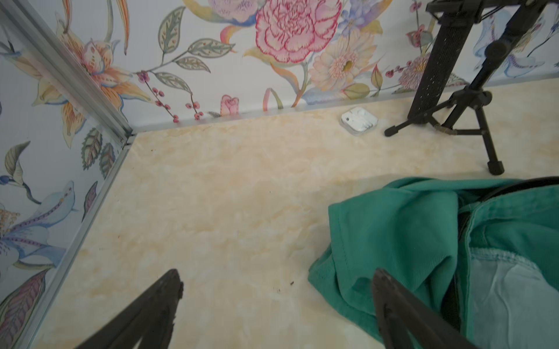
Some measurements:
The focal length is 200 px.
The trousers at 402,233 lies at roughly 9.2 in from the camera.
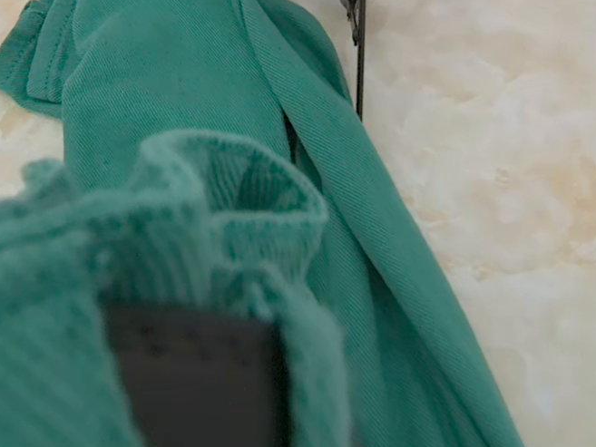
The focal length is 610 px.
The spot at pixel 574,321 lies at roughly 12.4 in from the camera.
